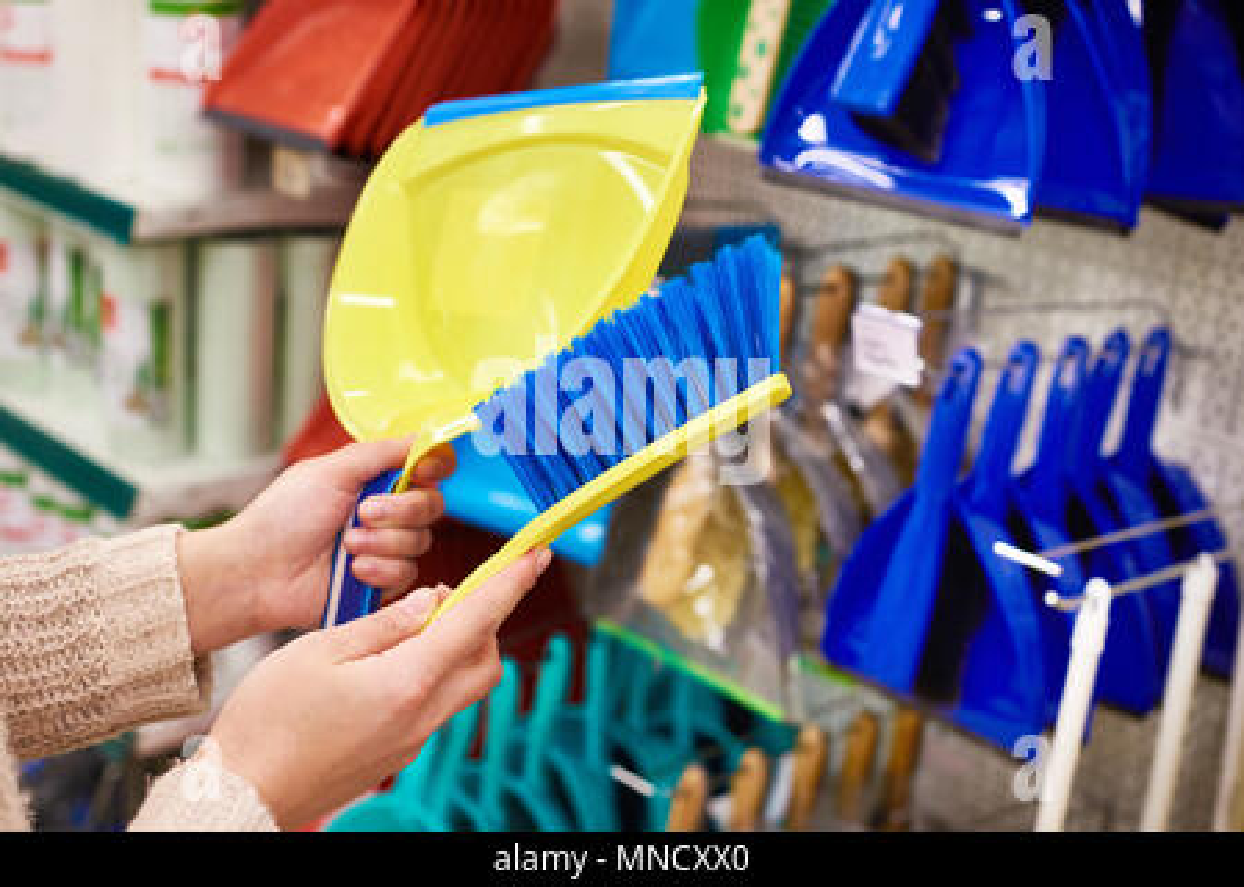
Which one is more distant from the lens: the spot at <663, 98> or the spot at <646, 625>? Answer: the spot at <646, 625>
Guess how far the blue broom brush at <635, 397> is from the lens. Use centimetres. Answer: 92.3 cm
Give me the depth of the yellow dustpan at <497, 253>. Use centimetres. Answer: 100.9 cm
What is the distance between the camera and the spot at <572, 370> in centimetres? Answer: 92.1 cm
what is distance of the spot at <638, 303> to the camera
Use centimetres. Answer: 92.6 cm
